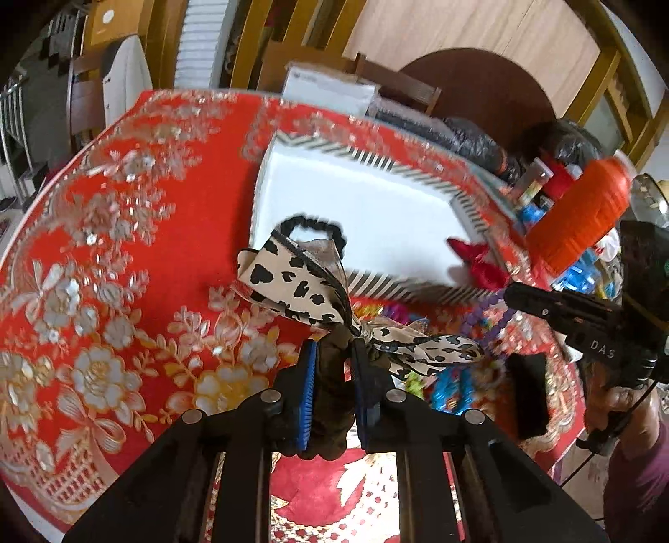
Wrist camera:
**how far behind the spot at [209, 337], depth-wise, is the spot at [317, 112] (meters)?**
0.320 meters

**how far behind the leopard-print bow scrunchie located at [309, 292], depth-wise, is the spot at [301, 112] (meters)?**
0.341 meters

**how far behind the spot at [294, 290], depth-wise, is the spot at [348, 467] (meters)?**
0.022 meters

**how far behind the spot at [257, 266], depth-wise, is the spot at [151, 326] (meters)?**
0.039 meters

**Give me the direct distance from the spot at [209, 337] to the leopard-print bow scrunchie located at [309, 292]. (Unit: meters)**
0.096 meters

